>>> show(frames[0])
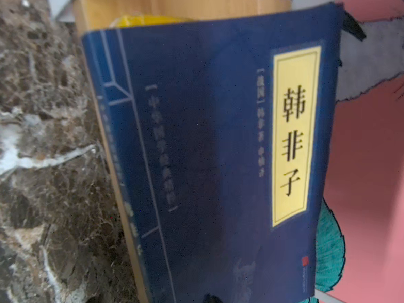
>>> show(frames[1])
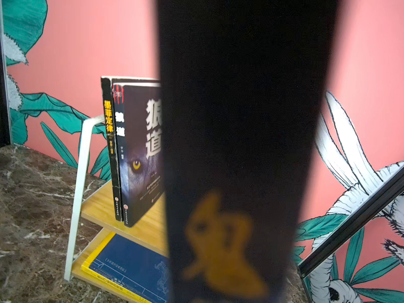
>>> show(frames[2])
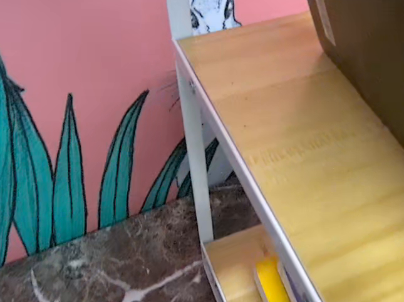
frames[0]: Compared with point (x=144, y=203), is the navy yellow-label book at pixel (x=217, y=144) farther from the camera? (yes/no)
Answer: Yes
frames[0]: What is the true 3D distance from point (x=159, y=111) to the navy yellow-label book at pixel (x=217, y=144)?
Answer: About 36mm.
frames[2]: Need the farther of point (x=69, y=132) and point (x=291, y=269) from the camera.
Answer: Point (x=69, y=132), it's more distant.
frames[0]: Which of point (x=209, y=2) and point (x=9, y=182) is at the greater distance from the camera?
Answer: Point (x=209, y=2) sits farther back.
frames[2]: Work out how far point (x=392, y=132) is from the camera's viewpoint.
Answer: Its depth is about 174mm.
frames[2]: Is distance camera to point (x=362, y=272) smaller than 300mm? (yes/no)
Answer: Yes
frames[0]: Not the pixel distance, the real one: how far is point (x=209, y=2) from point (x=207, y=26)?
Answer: The distance is about 66mm.
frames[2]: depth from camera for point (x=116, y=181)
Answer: Depth: 427mm.
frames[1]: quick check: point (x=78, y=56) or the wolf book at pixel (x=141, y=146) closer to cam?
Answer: Looks like the wolf book at pixel (x=141, y=146).
